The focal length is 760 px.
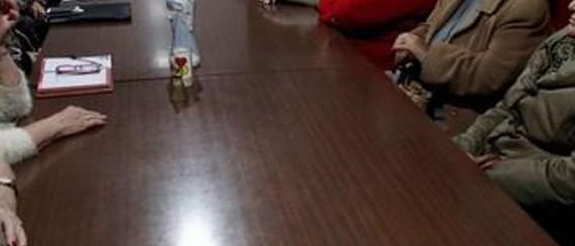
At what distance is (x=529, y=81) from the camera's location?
201 centimetres

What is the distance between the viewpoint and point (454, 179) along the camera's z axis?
5.05 feet

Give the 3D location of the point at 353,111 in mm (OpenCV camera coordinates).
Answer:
(169, -30, 1919)

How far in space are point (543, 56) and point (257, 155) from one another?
0.85 m

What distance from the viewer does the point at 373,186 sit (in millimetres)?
1515

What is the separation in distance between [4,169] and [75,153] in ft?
0.61

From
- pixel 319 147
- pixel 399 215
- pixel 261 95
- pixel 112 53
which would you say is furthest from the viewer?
pixel 112 53

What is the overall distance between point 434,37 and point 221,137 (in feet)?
3.94

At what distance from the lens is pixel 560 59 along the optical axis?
1.93 meters

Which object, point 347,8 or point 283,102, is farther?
point 347,8

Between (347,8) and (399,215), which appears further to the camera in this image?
(347,8)

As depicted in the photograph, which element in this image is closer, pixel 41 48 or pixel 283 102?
pixel 283 102

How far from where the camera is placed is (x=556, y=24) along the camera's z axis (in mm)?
3246

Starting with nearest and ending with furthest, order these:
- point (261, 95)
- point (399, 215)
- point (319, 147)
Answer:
point (399, 215)
point (319, 147)
point (261, 95)

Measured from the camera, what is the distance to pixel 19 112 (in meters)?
1.88

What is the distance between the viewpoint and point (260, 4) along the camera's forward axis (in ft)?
10.4

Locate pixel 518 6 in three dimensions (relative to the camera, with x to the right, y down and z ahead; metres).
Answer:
(0.73, -0.37, 2.37)

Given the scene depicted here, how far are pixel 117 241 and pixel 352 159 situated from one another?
0.56 meters

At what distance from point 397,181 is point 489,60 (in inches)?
39.3

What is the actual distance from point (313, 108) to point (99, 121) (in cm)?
54

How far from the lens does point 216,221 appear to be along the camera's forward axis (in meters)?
1.38

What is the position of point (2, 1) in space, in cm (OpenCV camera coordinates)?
(-76, -32, 200)

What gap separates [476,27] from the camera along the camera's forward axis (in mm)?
2503
